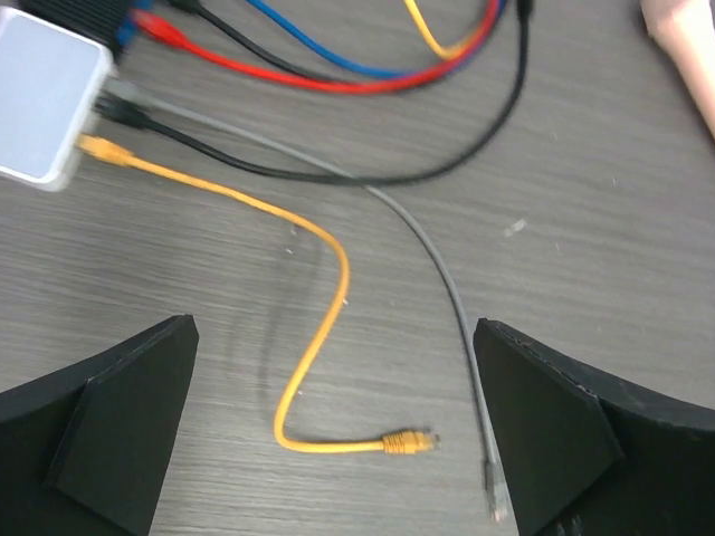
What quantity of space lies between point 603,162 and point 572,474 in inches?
16.40

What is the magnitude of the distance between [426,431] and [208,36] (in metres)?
0.340

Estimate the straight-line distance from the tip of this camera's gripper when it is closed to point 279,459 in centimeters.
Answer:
22.3

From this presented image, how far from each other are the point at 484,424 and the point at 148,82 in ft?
1.174

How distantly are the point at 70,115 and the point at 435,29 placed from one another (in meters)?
0.292

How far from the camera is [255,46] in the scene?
36.3cm

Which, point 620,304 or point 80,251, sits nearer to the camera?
point 80,251

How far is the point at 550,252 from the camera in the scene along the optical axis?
41.3cm

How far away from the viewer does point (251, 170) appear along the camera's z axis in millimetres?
349

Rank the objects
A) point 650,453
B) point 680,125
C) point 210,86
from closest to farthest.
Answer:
point 650,453, point 210,86, point 680,125

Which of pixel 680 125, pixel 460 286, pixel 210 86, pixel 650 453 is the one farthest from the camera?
pixel 680 125

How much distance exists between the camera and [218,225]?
34.3cm

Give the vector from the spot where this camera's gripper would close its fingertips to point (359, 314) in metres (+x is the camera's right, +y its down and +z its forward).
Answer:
(0.009, 0.016, 0.213)

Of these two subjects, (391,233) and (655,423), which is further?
(391,233)

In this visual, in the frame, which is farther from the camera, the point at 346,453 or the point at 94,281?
the point at 346,453

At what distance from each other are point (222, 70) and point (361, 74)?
10.8 centimetres

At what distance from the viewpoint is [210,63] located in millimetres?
356

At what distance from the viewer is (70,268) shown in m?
0.313

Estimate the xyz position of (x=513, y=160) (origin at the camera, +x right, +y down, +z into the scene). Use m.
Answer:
(0.133, -0.092, 0.415)

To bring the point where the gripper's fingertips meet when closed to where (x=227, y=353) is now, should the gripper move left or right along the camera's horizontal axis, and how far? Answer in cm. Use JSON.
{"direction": "left", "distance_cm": 8.3}

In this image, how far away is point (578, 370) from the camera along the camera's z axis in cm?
10.2

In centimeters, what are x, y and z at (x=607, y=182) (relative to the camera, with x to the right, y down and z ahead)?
(22.4, -7.7, 43.8)

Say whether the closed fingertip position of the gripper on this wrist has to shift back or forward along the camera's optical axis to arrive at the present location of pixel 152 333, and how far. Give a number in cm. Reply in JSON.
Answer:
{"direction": "back", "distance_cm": 2.4}

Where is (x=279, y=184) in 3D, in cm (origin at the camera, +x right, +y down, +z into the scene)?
(-5.8, -6.2, 35.8)

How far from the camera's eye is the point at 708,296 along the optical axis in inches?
17.83

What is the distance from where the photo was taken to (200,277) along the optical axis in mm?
335

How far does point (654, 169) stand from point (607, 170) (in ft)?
0.176
